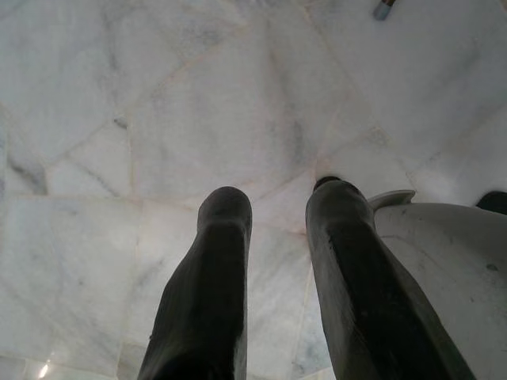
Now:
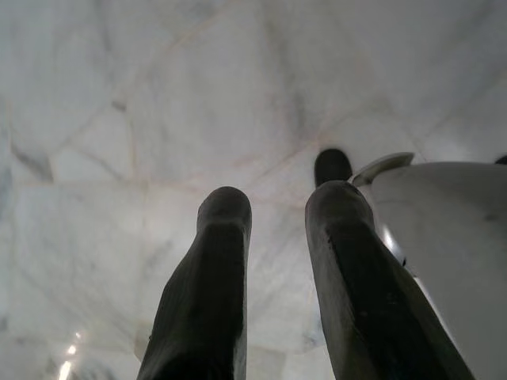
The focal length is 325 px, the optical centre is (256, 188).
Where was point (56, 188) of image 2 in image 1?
[50, 201]
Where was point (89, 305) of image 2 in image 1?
[73, 324]
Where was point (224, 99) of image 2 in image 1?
[225, 123]
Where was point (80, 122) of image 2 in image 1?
[80, 137]
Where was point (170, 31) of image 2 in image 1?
[176, 55]
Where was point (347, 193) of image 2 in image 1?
on the gripper
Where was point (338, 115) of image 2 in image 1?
[335, 145]
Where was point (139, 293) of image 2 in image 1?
[127, 312]
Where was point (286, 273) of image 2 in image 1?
[278, 297]
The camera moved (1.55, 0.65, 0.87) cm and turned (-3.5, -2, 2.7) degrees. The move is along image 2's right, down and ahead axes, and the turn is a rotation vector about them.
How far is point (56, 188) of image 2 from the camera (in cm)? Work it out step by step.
Same point in image 1: (50, 201)
Lens distortion: small
Without the rotation = (50, 201) rotated by (3.5, 2, -2.7) degrees = (66, 190)
Disparity in x = 66 - 56 = 10 px
Pixels from centre = 66 - 256 = -190 px
Depth = (focal length * move right - pixels from centre * move ahead) / disparity = (325 * 1.55 - (-190) * 0.87) / 10 = (503.75 - (-165.3)) / 10 = 669.05 / 10 = 66.9 cm
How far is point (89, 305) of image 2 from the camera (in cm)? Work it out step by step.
Same point in image 1: (73, 324)
Lens distortion: small
Without the rotation = (73, 324) rotated by (3.5, 2, -2.7) degrees = (98, 307)
Disparity in x = 98 - 89 = 9 px, too small to triangulate
Depth by eye ~ 72.6 cm
